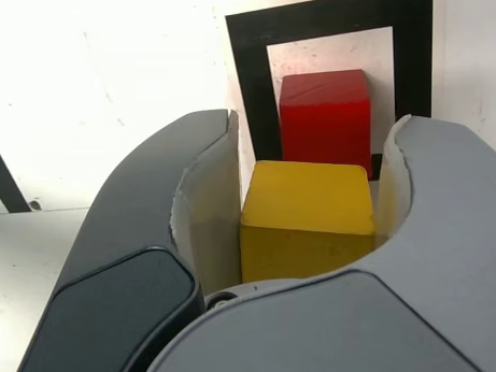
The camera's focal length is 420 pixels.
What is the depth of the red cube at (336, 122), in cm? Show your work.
True size ≈ 3.9 cm
Edge pixels: (280, 122), (370, 122)
Size in pixels = 370 - 280 = 90 px
Distance from the camera = focal length · true size / size in pixels = 420 · 3.9 / 90 = 18.2 cm
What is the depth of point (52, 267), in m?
0.33
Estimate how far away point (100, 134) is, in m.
0.26
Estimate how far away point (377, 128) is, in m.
0.23
